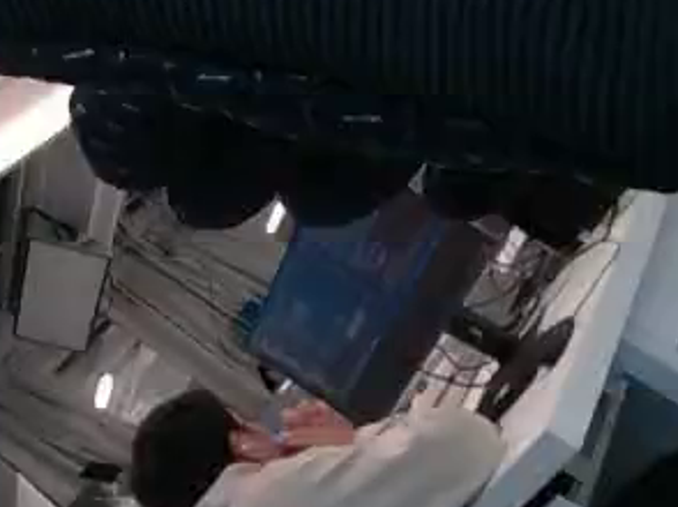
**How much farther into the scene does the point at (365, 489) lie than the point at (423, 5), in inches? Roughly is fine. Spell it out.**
Thirty-four inches

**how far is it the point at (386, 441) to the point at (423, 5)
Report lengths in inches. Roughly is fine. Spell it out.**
Thirty-six inches

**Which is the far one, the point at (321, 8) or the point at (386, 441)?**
The point at (386, 441)

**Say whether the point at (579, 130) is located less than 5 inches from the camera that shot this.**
Yep

